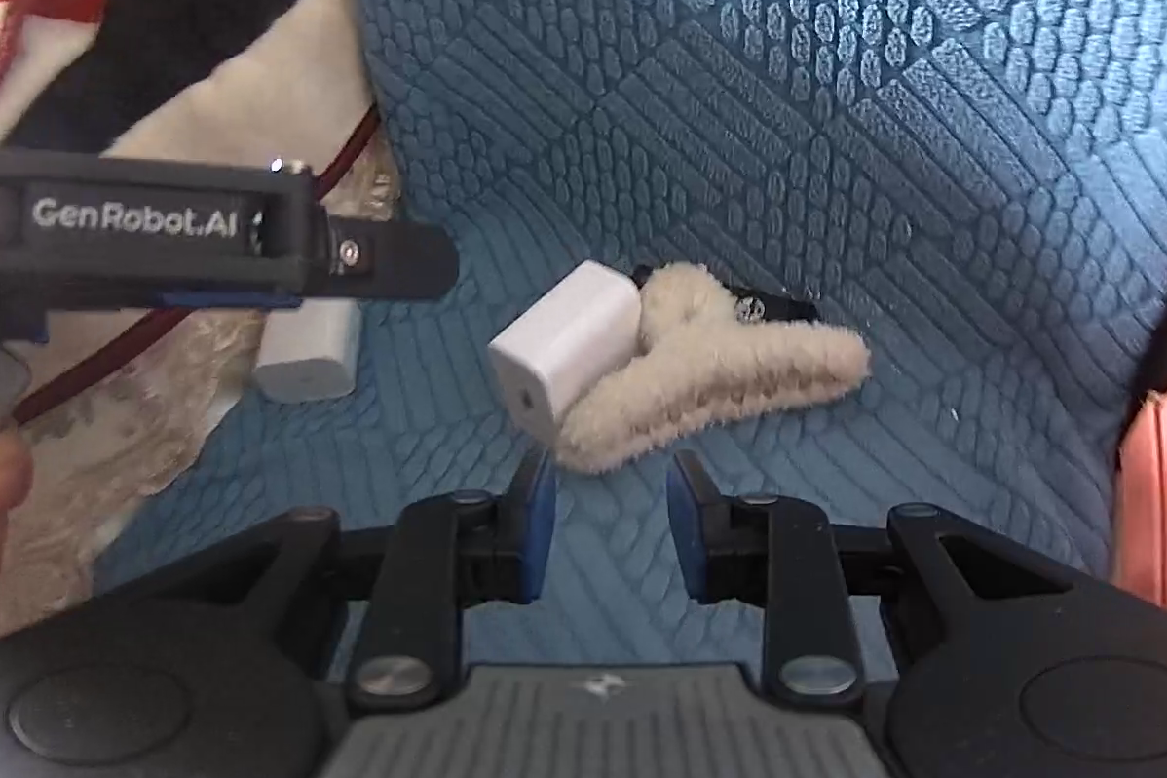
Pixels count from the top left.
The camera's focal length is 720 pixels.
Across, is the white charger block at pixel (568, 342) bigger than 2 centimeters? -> yes
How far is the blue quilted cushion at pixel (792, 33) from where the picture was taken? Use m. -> 0.232 meters
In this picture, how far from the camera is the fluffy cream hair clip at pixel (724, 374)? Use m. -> 0.250 meters
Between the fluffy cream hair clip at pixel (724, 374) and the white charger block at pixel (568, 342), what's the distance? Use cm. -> 5.6 centimeters
